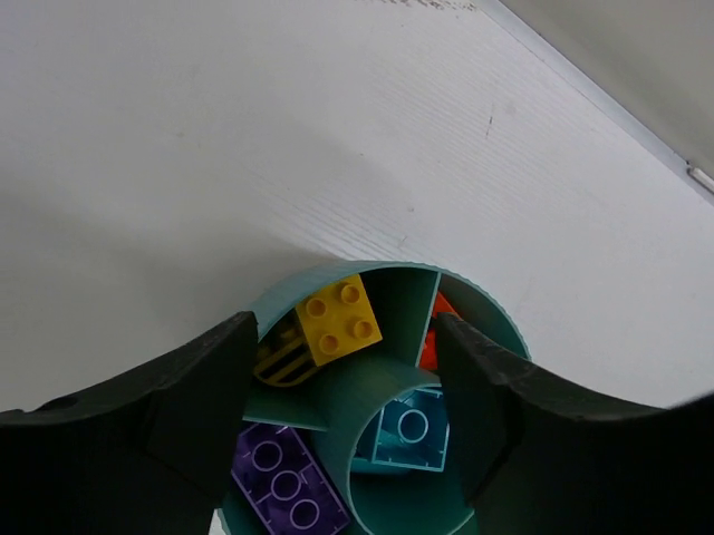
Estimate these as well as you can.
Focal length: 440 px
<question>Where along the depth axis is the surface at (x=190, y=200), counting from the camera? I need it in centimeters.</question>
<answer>I'd say 23.5 cm.</answer>
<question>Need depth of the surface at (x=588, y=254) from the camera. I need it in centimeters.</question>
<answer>Somewhere near 33.7 cm.</answer>
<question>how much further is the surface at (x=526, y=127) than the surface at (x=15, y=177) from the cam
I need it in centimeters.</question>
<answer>Roughly 10.3 cm.</answer>
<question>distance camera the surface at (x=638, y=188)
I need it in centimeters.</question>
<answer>The surface at (x=638, y=188) sits about 35.4 cm away.</answer>
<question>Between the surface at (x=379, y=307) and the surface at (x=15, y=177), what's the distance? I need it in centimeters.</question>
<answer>roughly 18.6 cm</answer>
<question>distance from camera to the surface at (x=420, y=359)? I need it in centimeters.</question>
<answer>18.7 cm, roughly.</answer>
